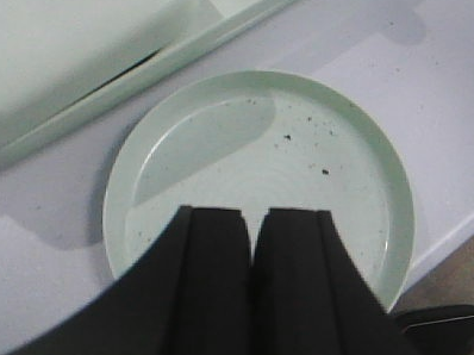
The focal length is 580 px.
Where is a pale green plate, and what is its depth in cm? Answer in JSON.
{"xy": [250, 141], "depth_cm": 37.7}
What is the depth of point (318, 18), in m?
0.42
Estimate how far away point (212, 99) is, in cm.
38.1
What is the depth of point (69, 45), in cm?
29.2
